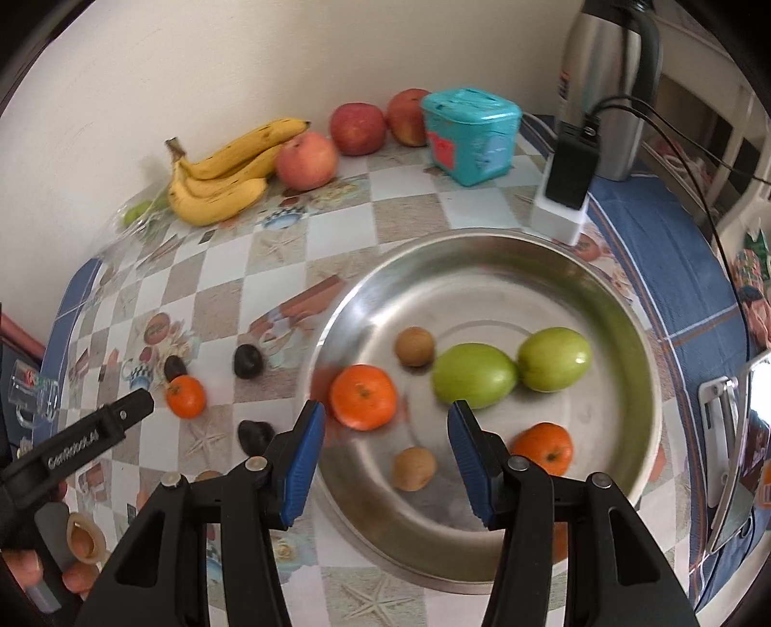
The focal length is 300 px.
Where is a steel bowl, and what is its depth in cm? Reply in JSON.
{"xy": [491, 286], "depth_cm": 21.0}
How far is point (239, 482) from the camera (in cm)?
6.6
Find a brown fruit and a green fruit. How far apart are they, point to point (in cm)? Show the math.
Brown fruit: at (416, 345), depth ≈ 18.4 cm
Green fruit: at (477, 375), depth ≈ 15.5 cm
Offset across the image ≈ 3.5 cm
Depth offset = 18.4 - 15.5 = 2.9 cm
Total distance = √(offset across the image² + depth offset²) = √(3.5² + 2.9²) = 4.5 cm
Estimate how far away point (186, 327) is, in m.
0.255
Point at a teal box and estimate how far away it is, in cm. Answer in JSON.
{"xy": [472, 127], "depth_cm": 20.5}
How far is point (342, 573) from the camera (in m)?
0.144
